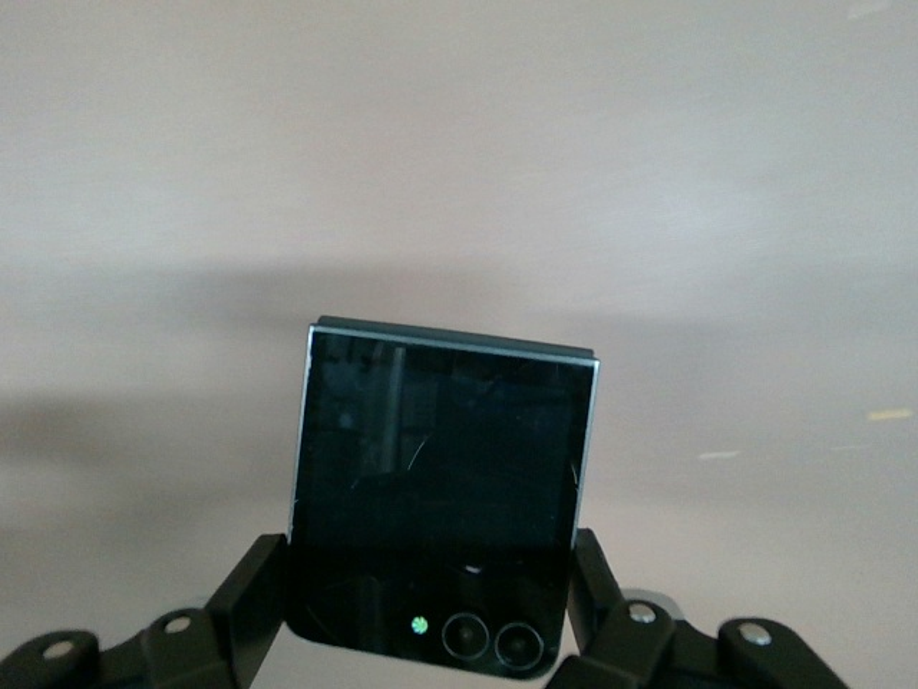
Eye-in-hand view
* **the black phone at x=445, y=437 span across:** 6.9 centimetres
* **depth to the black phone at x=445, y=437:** 13.4 centimetres
